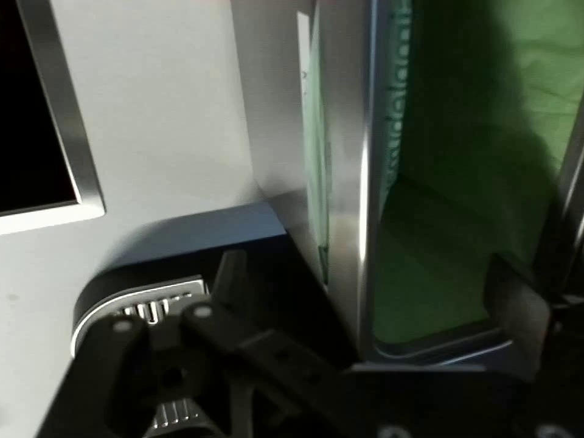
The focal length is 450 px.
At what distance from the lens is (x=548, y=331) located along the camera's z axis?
0.126m

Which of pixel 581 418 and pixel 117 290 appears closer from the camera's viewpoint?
pixel 581 418

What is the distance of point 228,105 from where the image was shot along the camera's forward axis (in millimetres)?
359

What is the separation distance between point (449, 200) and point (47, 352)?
0.384 m

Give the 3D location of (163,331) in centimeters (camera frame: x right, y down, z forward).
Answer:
(-3.3, 2.9, 11.3)

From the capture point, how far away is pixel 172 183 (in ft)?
1.235

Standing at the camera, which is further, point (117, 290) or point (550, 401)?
point (117, 290)

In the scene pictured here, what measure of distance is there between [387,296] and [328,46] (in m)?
0.159

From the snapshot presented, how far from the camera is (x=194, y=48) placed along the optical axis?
0.328 meters

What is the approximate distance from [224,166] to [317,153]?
0.639ft

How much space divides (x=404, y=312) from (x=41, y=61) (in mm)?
287

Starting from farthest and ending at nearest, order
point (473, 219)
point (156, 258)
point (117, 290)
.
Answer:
1. point (156, 258)
2. point (117, 290)
3. point (473, 219)

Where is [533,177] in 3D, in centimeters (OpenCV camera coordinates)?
(12.3, -2.1, 23.1)

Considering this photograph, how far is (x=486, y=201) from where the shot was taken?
0.265 metres

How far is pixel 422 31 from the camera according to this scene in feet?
0.928

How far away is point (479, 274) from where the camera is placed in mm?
274

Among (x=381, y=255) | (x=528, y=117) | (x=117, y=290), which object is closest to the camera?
(x=528, y=117)

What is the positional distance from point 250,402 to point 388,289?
0.192 metres

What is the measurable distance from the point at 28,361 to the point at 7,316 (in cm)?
5.8

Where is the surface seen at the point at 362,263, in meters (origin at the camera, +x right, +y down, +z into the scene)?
(0.031, 0.019, 0.195)

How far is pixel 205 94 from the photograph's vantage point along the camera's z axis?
1.141 ft

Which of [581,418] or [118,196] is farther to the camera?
[118,196]

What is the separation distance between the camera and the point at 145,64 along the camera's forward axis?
1.054 ft
